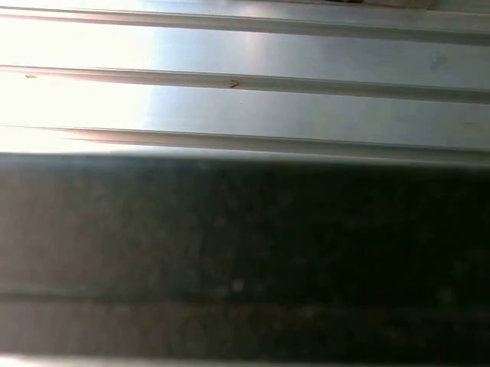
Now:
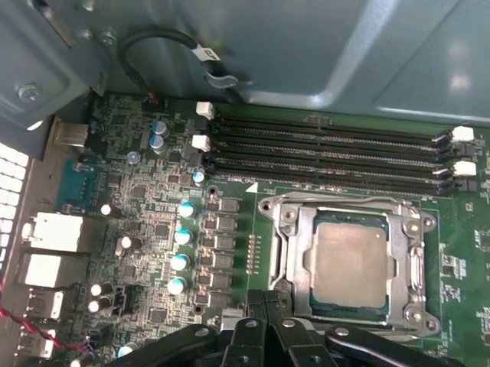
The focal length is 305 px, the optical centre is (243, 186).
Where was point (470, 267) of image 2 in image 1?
out of view
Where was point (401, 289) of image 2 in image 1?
out of view
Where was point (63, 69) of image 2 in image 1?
out of view
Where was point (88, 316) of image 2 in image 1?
out of view
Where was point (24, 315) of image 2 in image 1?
out of view
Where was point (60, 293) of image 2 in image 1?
out of view
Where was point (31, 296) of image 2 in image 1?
out of view
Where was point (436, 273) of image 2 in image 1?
out of view
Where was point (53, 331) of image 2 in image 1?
out of view
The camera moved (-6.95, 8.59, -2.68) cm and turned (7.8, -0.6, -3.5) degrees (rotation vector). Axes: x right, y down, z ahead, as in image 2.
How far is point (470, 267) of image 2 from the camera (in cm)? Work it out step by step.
In image 1: out of view, so can't triangulate
Estimated depth ≈ 17.0 cm
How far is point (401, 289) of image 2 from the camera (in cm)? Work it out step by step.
In image 1: out of view, so can't triangulate
Estimated depth ≈ 16.1 cm
